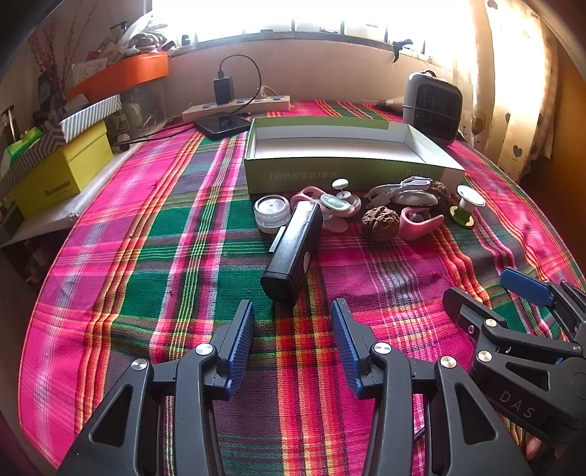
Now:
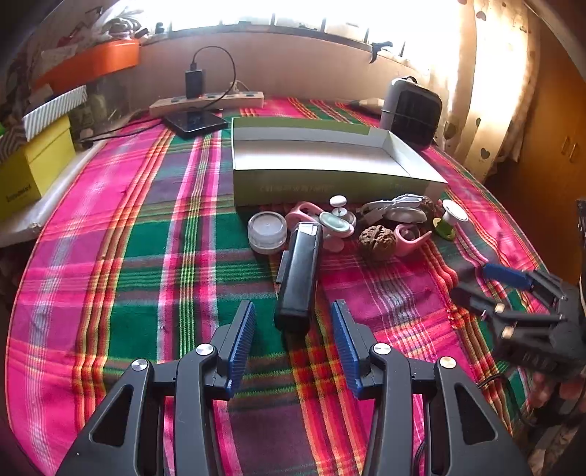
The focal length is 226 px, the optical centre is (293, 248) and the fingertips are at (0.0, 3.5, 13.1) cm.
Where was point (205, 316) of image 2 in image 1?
[206, 282]
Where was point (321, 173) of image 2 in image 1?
[329, 160]
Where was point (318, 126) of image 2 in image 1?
[338, 123]
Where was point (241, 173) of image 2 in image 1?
[251, 162]
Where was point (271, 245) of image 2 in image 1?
[274, 223]
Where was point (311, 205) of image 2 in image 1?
[315, 188]
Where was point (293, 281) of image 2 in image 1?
[282, 250]
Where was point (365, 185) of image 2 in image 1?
[376, 172]
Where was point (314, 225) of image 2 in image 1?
[311, 203]
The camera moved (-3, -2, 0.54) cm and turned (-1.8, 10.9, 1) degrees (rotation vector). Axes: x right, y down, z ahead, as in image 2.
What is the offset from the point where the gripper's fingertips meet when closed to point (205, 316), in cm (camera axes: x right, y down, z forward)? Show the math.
Same point in image 1: (206, 282)
Lens distortion: small
With the camera's turn undone = (206, 282) rotated by (1.8, -10.9, -1) degrees = (153, 280)
Disparity in x = 153 − 205 = -52 px
Pixels from centre = 153 − 293 = -140 px
Depth = (focal length × move right − pixels from centre × move ahead) ÷ disparity = (226 × (-3) − (-140) × 0.54) ÷ (-52) = (-678 − (-75.6)) ÷ (-52) = -602.4 ÷ (-52) = 11.6 cm
Right of the camera ≈ -4.9 cm
Down from the camera ≈ 3.8 cm
Offset = (right, down, depth) − fingertips = (-4.9, 3.8, 11.6) − (0.0, 3.5, 13.1) = (-4.9, 0.3, -1.5) cm
Between the fingers? maybe
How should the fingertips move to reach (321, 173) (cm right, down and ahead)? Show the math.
Same point in image 1: (329, 160)
Lens distortion: small
With the camera's turn undone = (329, 160) rotated by (1.8, -10.9, -1) degrees = (284, 153)
Disparity in x = 284 − 321 = -37 px
Pixels from centre = 284 − 293 = -9 px
Depth = (focal length × move right − pixels from centre × move ahead) ÷ disparity = (226 × (-3) − (-9) × 0.54) ÷ (-37) = (-678 − (-4.86)) ÷ (-37) = -673.14 ÷ (-37) = 18.2 cm
Right of the camera ≈ 2.4 cm
Down from the camera ≈ -6.3 cm
Offset = (right, down, depth) − fingertips = (2.4, -6.3, 18.2) − (0.0, 3.5, 13.1) = (2.4, -9.8, 5.1) cm
Between the fingers? no
